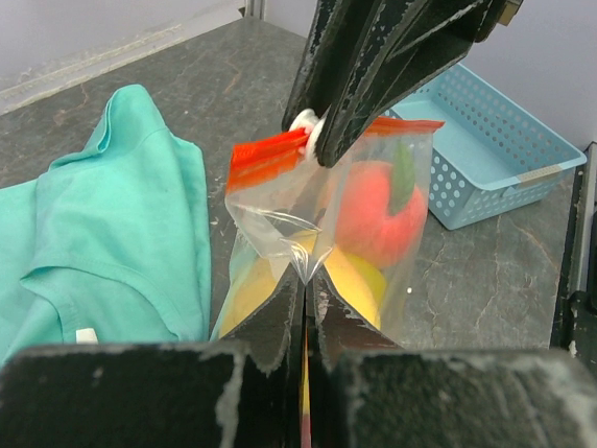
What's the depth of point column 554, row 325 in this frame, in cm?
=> 43.0 cm.
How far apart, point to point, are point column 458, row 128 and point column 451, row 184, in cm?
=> It comes to 24.5 cm.
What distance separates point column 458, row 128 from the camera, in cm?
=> That's 66.5 cm.
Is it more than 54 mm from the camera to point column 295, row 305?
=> Yes.
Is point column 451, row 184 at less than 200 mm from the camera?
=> No.
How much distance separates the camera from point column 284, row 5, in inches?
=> About 33.8 in from the camera.
